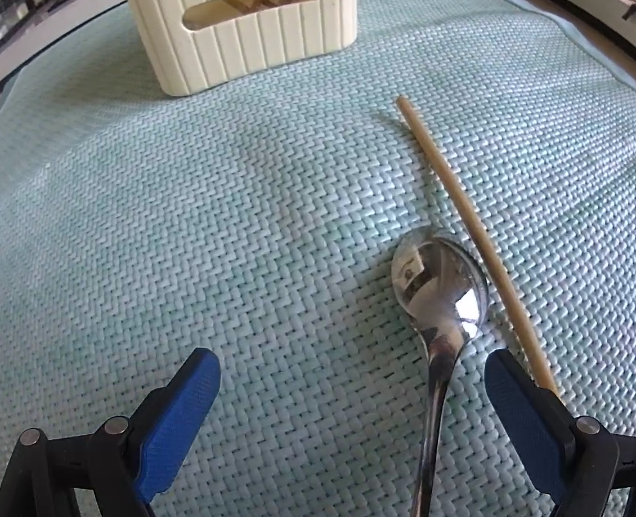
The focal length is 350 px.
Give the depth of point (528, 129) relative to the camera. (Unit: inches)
7.3 in.
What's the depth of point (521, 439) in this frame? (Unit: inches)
3.0 in.
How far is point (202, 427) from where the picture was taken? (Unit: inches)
4.9 in.
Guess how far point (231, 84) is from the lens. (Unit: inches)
9.1 in.
